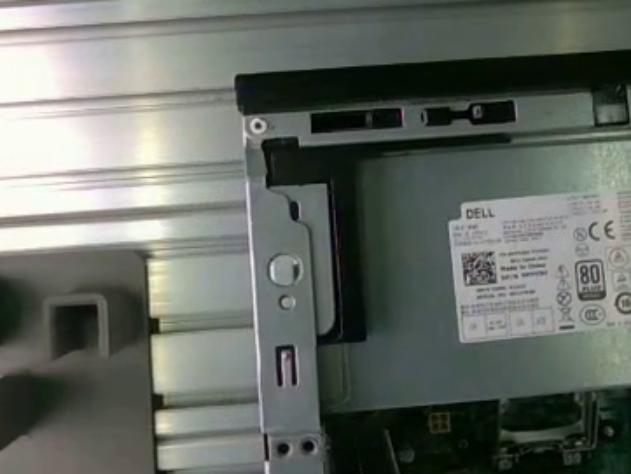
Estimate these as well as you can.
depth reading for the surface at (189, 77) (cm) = 36.4
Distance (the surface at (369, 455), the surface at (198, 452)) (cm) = 24.5
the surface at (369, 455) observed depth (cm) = 14.3
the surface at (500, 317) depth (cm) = 21.2
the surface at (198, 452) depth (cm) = 36.7
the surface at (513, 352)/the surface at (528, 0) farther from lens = surface at (528, 0)
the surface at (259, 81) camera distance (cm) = 19.6
